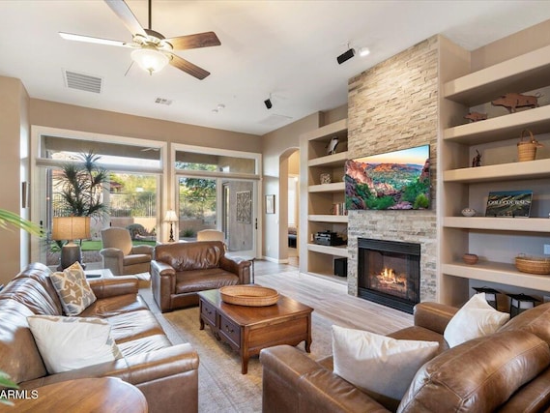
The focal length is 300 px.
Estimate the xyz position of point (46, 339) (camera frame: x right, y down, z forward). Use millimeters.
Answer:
(-1115, 652, 1486)

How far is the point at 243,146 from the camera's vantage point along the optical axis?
8070 mm

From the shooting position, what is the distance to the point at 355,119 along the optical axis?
15.7 feet

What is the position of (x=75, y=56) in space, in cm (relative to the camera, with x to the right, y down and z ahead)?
(-272, -204, 414)

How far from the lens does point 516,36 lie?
3.53m

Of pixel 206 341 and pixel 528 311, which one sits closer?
pixel 528 311

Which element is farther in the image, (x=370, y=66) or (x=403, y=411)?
(x=370, y=66)

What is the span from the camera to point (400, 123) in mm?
4080

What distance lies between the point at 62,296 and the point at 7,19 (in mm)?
3103

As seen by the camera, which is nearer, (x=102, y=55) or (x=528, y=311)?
(x=528, y=311)

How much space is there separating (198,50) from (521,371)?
4362 millimetres

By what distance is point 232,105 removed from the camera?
6015mm

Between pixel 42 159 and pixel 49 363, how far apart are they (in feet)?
18.3

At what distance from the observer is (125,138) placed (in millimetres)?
6437

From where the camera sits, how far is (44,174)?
581cm

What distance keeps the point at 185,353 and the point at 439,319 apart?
180cm

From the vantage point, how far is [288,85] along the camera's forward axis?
16.5 feet

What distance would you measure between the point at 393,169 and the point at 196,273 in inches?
122

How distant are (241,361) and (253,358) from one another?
19cm

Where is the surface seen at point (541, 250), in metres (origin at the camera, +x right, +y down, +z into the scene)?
(2.99, 0.49, 3.35)

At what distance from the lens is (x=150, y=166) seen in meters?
6.81

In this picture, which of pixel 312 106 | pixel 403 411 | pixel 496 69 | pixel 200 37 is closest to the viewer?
pixel 403 411

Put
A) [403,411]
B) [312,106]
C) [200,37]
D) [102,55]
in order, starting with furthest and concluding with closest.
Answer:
1. [312,106]
2. [102,55]
3. [200,37]
4. [403,411]
